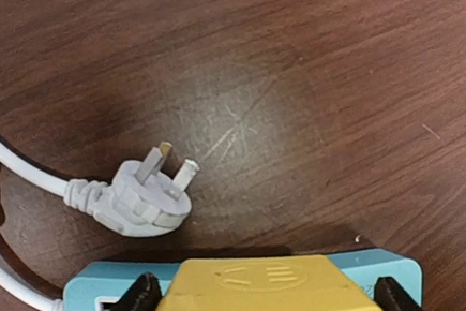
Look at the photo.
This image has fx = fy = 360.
Input: does moving the yellow cube socket at <279, 306> to the blue power strip at <102, 282> mean bringing it closer to the camera or farther from the camera?
A) closer
B) farther
Output: B
Input: To open up space between the gripper and the blue power strip at <102, 282>, which way should the gripper move sideways?
A) right
B) left
Output: A
Input: Against the blue power strip at <102, 282>, is the yellow cube socket at <279, 306> positioned right or left in this shot?
A) left
B) right
Output: B
